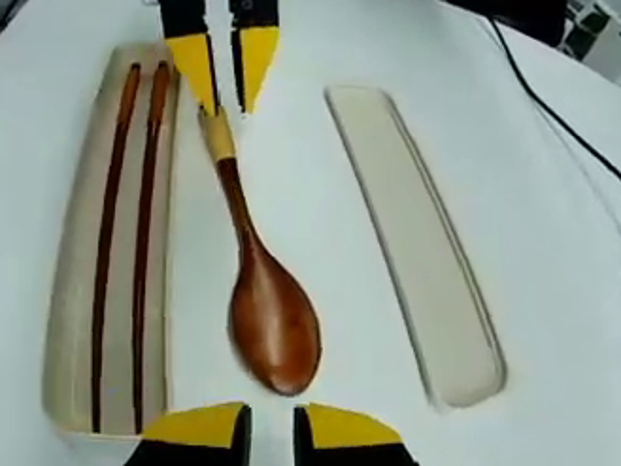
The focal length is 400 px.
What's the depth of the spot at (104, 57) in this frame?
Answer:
About 24.7 cm.
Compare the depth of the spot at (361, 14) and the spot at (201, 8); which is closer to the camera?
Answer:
The spot at (201, 8).
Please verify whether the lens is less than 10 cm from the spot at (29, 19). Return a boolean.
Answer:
False
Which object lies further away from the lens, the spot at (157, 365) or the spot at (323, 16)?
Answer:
The spot at (323, 16).
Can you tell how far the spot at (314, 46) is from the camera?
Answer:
About 32.1 cm.
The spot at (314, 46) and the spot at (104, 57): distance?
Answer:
About 17.7 cm.
